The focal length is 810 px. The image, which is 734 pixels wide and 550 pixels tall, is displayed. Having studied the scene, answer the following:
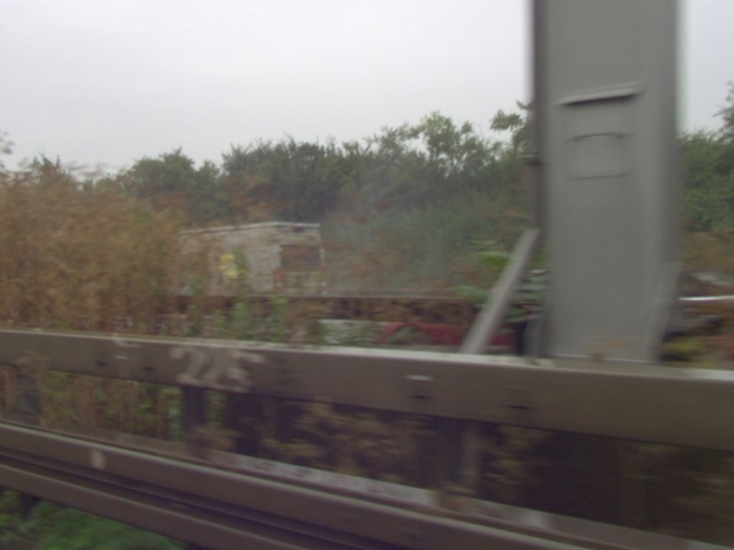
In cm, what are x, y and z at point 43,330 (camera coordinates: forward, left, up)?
(472, 197, -33)

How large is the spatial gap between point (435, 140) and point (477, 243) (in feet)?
91.2

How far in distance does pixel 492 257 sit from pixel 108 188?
246 centimetres

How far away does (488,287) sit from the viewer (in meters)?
5.11

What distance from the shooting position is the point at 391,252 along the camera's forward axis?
229 inches

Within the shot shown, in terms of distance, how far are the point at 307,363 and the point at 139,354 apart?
129 centimetres

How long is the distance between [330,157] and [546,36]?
30664 mm

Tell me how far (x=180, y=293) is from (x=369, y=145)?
96.3 ft

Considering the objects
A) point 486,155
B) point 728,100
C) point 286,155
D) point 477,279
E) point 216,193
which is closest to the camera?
point 477,279

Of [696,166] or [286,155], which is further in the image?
[286,155]

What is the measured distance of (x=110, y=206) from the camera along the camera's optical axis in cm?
562

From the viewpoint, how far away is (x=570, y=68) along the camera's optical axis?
371cm

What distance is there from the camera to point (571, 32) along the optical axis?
12.0 ft

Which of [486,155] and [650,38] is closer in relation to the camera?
[650,38]

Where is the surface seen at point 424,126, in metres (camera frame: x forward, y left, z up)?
(32.52, -2.17, 5.72)

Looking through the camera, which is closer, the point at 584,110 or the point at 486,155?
the point at 584,110

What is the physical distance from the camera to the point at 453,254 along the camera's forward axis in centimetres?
549

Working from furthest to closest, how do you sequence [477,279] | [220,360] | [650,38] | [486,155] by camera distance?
1. [486,155]
2. [220,360]
3. [477,279]
4. [650,38]

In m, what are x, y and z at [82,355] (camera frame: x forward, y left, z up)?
(6.29, 2.29, -0.63)

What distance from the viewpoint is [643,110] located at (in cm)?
349

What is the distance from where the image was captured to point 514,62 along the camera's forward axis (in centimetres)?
403

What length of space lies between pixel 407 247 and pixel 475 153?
26.7 metres

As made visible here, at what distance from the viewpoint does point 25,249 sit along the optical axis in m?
5.69
